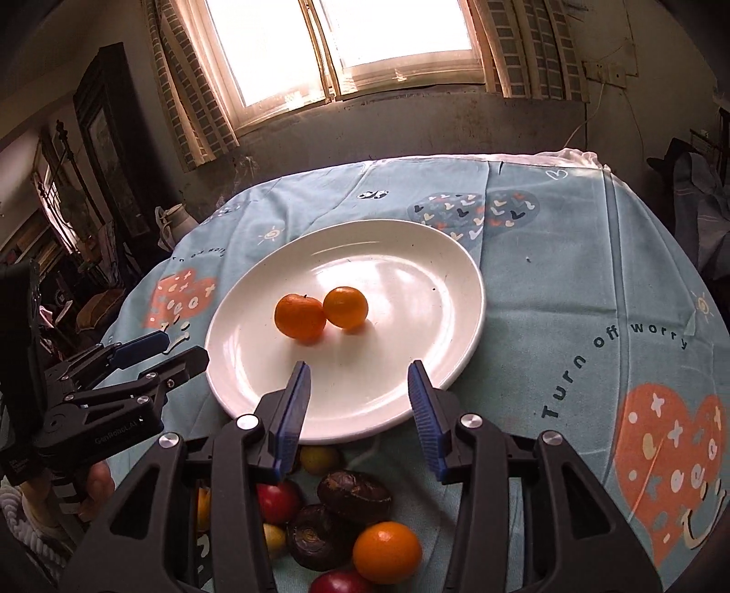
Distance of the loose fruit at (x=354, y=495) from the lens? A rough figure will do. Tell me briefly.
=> It's roughly 12 cm from the lens.
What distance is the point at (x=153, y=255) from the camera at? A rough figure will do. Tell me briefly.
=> Maybe 141 cm.
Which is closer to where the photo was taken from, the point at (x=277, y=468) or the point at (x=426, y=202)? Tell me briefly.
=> I'd say the point at (x=277, y=468).
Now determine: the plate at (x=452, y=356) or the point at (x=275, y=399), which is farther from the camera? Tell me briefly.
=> The plate at (x=452, y=356) sits farther back.
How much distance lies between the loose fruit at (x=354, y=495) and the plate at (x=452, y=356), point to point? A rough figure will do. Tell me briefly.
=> That's roughly 11 cm.
